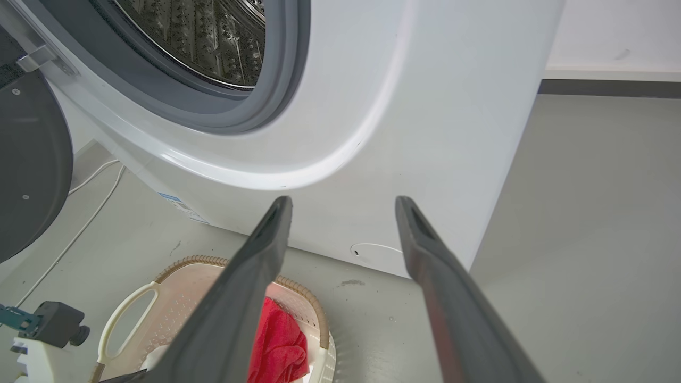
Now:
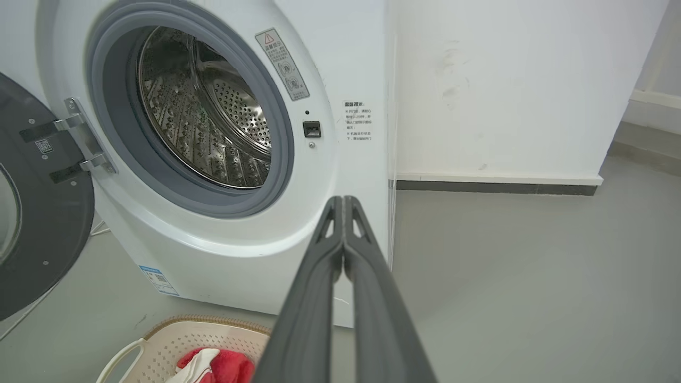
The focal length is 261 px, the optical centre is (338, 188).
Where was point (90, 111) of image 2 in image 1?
out of view
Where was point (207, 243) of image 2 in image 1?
[212, 169]
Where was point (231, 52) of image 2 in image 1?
out of view
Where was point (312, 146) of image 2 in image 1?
out of view
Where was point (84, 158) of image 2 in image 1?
[24, 53]
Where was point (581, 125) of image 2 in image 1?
out of view
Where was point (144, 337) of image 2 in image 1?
[156, 280]
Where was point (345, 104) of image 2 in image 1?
out of view
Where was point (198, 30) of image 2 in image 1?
out of view
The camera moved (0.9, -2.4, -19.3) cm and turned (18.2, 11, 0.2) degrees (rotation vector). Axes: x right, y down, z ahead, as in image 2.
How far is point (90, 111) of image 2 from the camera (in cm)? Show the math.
Match in image 1: out of view, so can't triangulate
Estimated depth: about 41.9 cm
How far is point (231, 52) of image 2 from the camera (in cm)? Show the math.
Match in image 1: out of view, so can't triangulate
Estimated depth: about 31.0 cm
